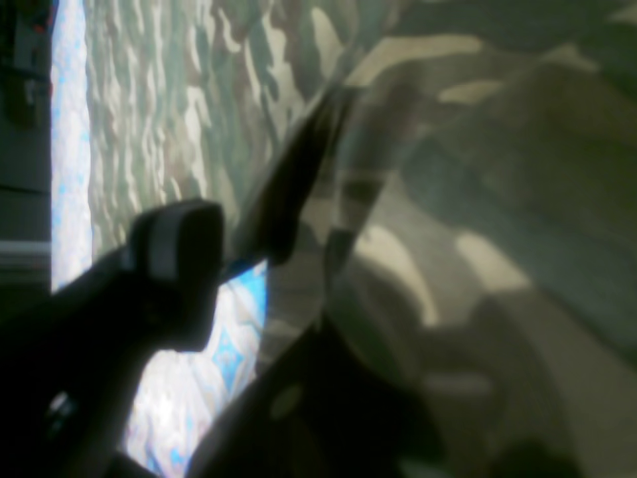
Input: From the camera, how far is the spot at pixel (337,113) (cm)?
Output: 13.2 cm.
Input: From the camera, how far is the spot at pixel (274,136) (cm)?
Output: 15.7 cm.
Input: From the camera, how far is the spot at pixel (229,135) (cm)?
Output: 18.3 cm.
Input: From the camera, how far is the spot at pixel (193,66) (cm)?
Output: 20.8 cm.
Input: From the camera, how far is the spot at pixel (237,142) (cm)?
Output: 17.9 cm.
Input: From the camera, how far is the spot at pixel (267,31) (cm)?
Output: 15.9 cm.
